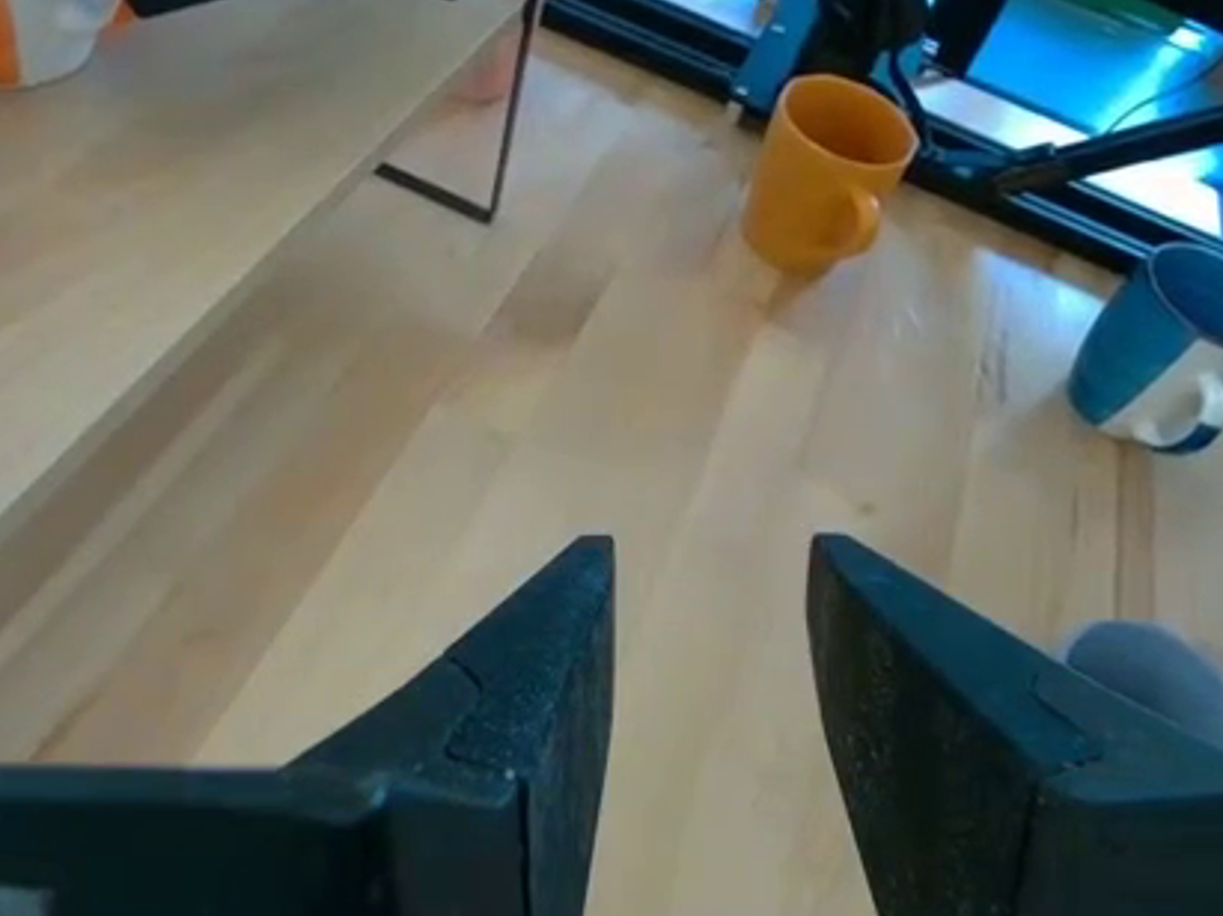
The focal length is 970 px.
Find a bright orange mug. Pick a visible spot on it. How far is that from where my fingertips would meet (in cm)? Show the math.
Where the fingertips would meet: at (708, 571), depth ≈ 11.0 cm
Bright orange mug: at (810, 171), depth ≈ 57.7 cm
Ahead = object depth - fingertip depth = 57.7 - 11.0 = 46.7 cm
Right of the fingertips ≈ 10.5 cm
Down from the fingertips ≈ -15.8 cm
Total distance = √(ahead² + right² + down²) = √(46.7² + 10.5² + (-15.8)²) = 50.4 cm
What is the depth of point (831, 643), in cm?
9.6
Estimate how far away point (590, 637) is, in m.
0.08
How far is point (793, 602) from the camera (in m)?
0.48
